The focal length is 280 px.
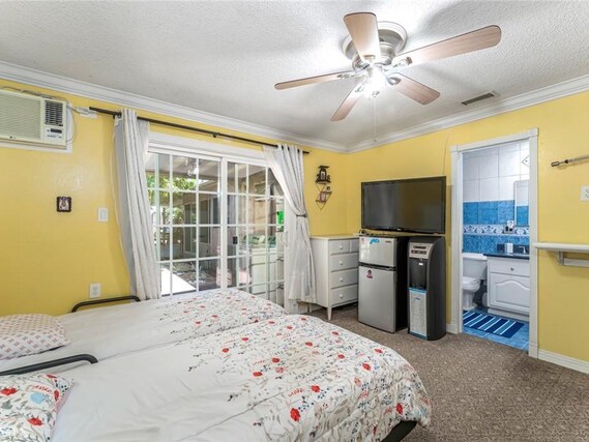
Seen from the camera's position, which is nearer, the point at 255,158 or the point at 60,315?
the point at 60,315

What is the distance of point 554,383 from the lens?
2.26 m

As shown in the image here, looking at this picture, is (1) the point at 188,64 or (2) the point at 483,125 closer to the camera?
(1) the point at 188,64

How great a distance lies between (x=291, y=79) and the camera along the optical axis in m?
2.34

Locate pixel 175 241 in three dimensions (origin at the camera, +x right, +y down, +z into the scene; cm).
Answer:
(-127, 22, 296)

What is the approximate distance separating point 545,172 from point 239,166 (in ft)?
10.2

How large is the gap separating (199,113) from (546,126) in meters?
3.39

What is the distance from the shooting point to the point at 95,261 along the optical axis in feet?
8.12

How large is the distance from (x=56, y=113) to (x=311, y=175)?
288cm

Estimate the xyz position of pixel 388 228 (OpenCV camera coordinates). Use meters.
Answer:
(1.16, 0.09, 3.51)

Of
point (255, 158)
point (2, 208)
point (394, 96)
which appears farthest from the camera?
point (255, 158)

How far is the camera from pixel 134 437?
0.94 m

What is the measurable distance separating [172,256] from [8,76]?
6.32 ft

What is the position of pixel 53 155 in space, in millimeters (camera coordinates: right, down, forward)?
(-2000, -539, 2283)

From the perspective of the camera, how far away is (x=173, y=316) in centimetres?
205

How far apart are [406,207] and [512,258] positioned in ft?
5.53

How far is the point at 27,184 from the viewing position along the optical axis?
7.16 feet

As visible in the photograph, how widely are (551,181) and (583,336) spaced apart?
1354 millimetres

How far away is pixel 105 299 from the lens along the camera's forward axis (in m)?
2.45

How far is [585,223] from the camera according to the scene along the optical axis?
2.43m

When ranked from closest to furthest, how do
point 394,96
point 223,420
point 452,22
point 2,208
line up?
point 223,420 → point 452,22 → point 2,208 → point 394,96

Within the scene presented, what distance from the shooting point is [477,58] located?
2091 mm
